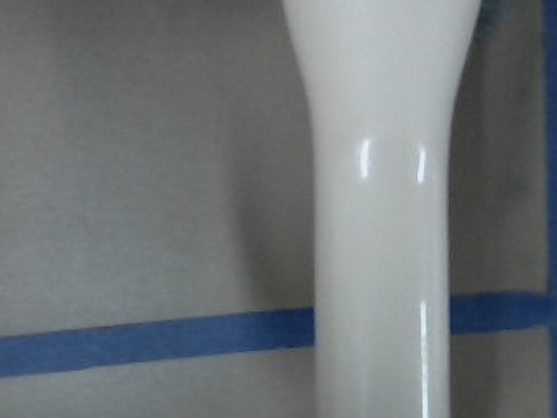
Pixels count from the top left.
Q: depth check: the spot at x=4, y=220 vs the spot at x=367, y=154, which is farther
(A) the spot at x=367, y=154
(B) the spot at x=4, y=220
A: B
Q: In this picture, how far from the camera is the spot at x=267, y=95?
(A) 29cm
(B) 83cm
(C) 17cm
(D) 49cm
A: C
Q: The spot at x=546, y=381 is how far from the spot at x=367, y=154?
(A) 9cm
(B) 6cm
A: A
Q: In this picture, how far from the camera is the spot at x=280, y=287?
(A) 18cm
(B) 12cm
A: A
